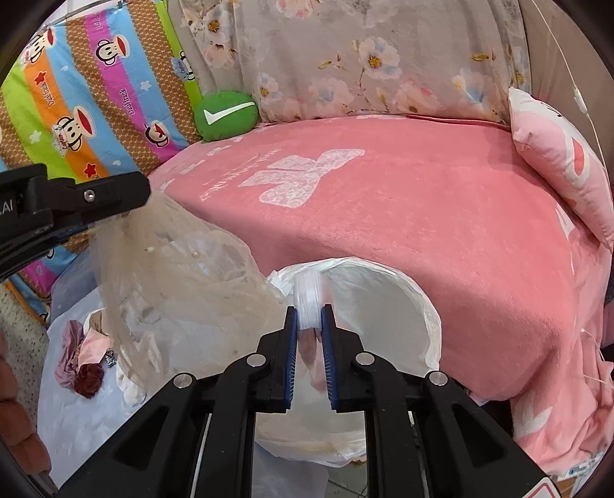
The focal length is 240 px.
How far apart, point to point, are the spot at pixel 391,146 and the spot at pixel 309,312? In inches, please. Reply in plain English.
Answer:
The distance of the spot at pixel 391,146 from the spot at pixel 309,312 is about 21.2 inches.
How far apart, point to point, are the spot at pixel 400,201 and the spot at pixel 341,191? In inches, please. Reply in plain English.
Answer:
The distance of the spot at pixel 400,201 from the spot at pixel 341,191 is about 4.2 inches.
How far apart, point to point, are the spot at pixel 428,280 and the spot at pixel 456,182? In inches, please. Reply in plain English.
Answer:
The distance of the spot at pixel 428,280 from the spot at pixel 456,182 is about 8.8 inches.
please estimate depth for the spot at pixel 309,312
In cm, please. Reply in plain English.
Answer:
From where the picture was taken, the spot at pixel 309,312 is about 11.1 centimetres away.
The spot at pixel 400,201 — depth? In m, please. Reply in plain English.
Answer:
Looking through the camera, the spot at pixel 400,201 is about 0.350 metres away.
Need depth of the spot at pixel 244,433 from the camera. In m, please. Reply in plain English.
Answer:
The spot at pixel 244,433 lies at roughly 0.048 metres from the camera.
